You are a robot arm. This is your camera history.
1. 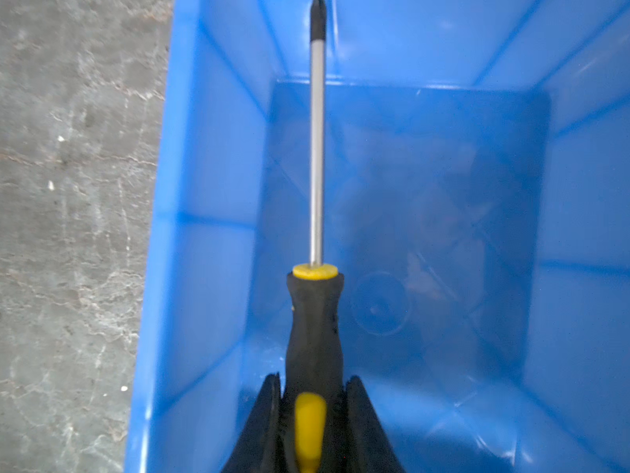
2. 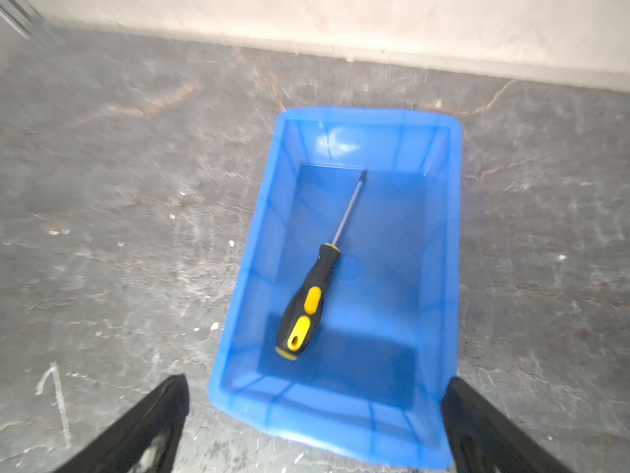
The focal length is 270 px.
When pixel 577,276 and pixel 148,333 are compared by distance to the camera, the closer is pixel 577,276.
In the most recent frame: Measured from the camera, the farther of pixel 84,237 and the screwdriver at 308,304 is pixel 84,237.
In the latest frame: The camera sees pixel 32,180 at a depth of 30.5 centimetres.
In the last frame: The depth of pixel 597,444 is 16.6 centimetres.
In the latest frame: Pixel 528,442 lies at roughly 6.2 centimetres from the camera.
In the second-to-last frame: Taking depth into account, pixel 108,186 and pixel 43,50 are 8.3 centimetres apart.
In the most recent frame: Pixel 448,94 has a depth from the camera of 26.4 centimetres.
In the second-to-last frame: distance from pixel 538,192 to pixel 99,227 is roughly 20.5 centimetres
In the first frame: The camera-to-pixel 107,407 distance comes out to 13.8 centimetres.
